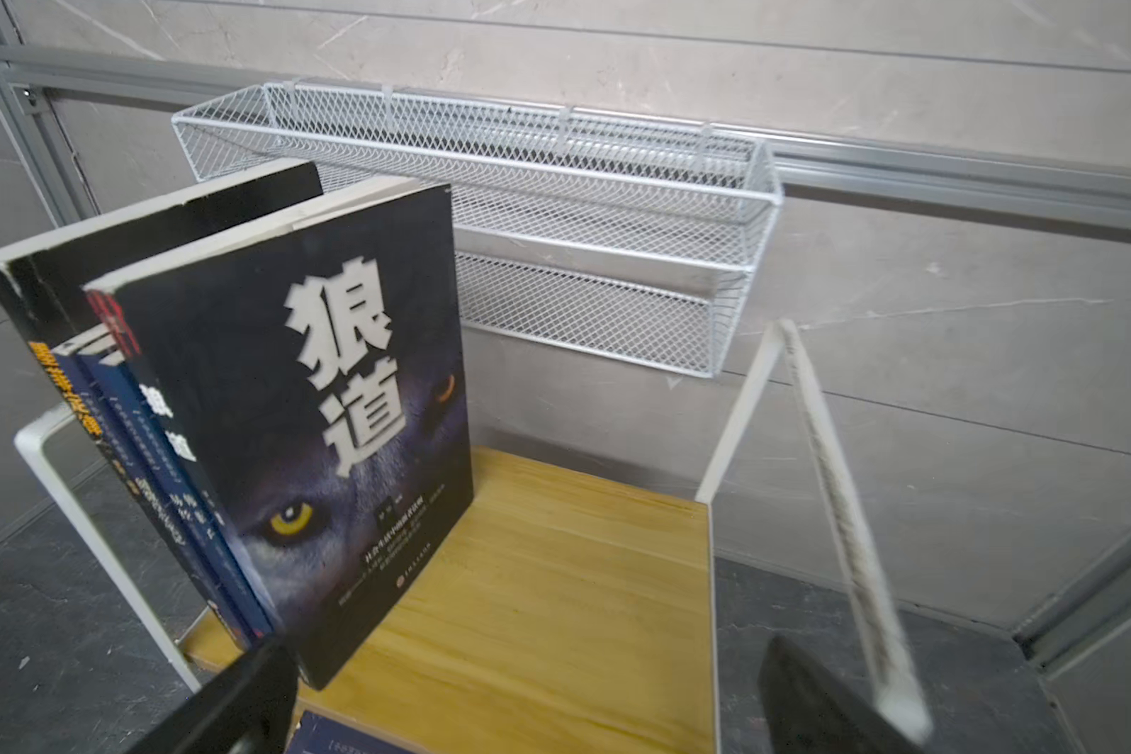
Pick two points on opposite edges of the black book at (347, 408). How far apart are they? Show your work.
Physical size ≈ 14.3 cm
Edge pixels: (197, 489), (461, 347)
Size in the image = sqrt((461 - 197)^2 + (489 - 347)^2) = 300 px
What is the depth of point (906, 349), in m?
0.415
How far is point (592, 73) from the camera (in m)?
0.375
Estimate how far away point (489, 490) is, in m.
0.364
